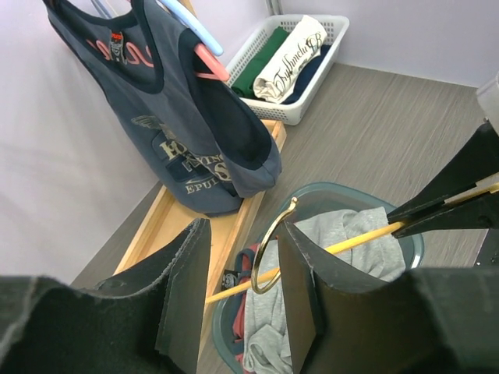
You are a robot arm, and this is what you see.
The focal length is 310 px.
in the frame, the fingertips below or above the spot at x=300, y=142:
below
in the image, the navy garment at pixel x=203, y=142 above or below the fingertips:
above
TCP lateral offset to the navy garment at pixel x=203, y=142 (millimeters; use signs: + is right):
-68
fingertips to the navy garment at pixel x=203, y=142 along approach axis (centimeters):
29
